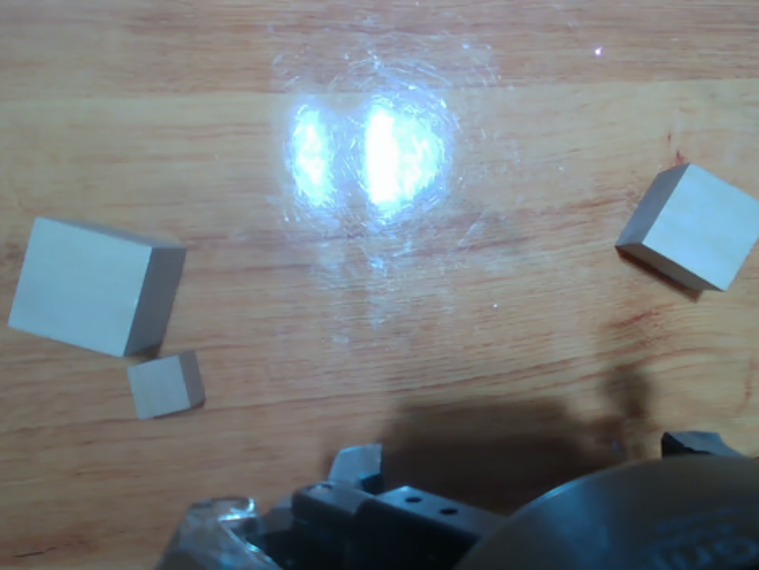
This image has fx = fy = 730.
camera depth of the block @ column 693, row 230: 38 centimetres
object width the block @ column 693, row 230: 6 centimetres
